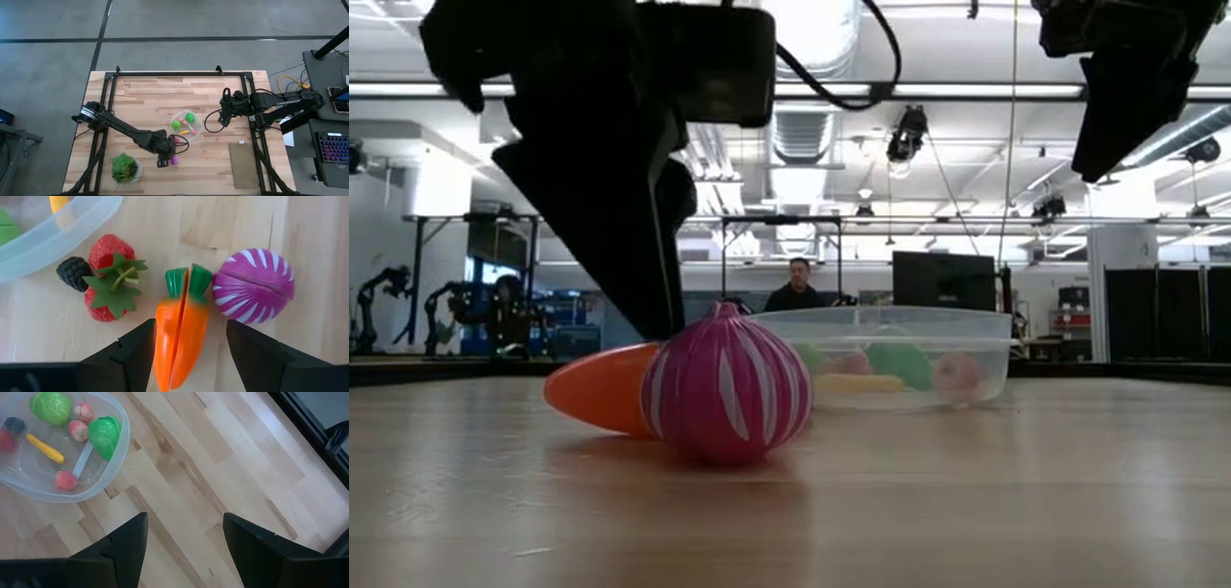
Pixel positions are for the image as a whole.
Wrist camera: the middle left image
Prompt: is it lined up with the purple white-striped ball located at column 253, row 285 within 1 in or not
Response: no

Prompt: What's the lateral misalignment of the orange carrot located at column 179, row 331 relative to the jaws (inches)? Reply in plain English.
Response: Just about 0.3 in to the left.

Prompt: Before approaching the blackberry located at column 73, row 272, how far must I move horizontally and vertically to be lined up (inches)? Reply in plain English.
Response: 3.3 in to the left and 1.1 in up, then it's aligned.

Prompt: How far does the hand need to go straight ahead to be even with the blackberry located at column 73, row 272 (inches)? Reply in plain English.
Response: The blackberry located at column 73, row 272 is 1.1 in ahead.

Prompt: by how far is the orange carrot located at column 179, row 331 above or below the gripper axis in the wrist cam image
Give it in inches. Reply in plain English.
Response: Around 0.2 in down, I think.

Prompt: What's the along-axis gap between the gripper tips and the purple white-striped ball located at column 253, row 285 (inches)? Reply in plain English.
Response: Close to 0.3 in.

